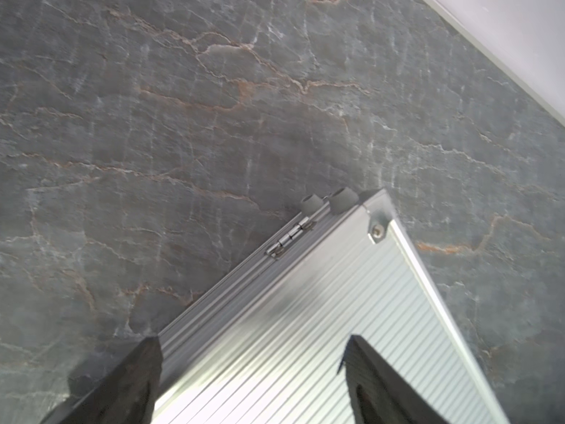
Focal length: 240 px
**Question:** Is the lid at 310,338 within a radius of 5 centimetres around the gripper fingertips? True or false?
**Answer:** true

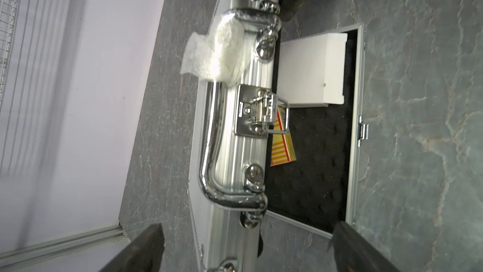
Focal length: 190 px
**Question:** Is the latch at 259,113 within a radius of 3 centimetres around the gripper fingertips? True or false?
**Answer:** false

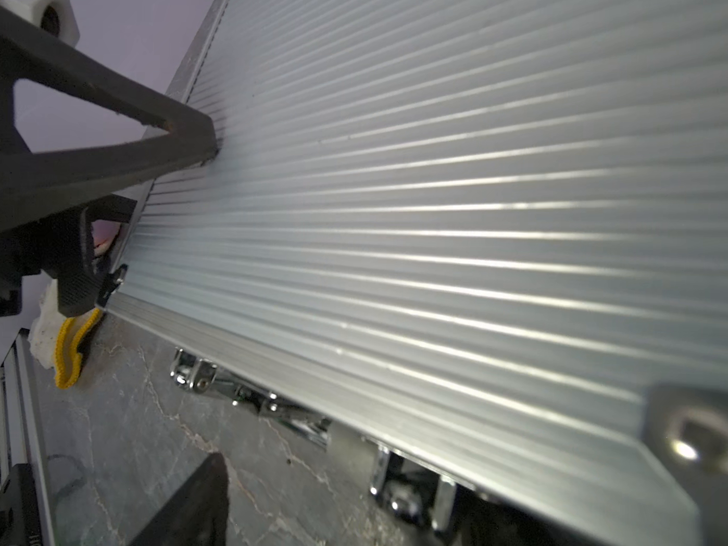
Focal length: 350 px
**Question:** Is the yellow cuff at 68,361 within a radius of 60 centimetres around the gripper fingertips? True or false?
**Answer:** true

